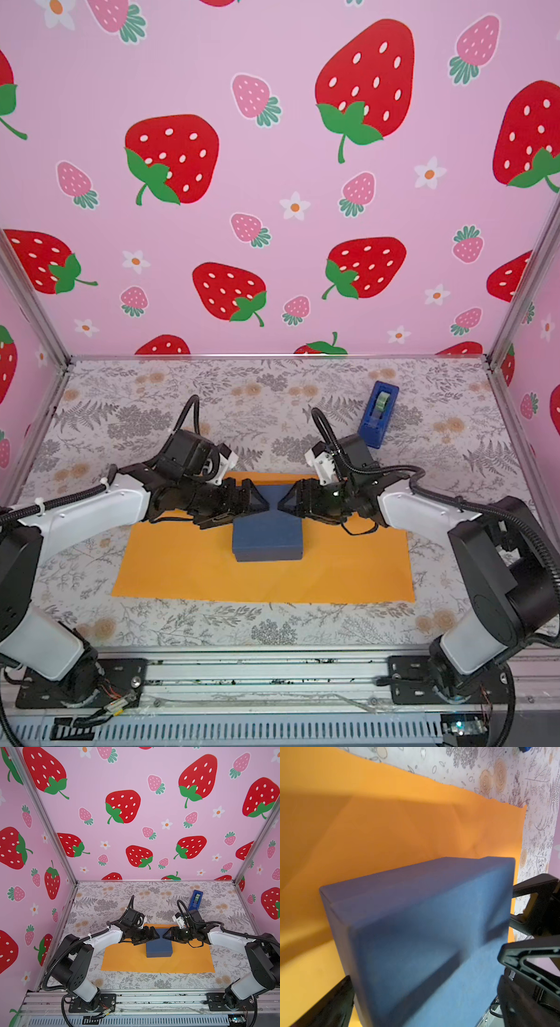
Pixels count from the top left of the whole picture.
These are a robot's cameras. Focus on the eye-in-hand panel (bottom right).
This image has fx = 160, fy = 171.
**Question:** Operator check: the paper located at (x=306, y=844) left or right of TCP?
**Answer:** left

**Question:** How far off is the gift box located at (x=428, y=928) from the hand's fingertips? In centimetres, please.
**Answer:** roughly 3.8 cm

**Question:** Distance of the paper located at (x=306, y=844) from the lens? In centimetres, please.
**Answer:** roughly 9.6 cm

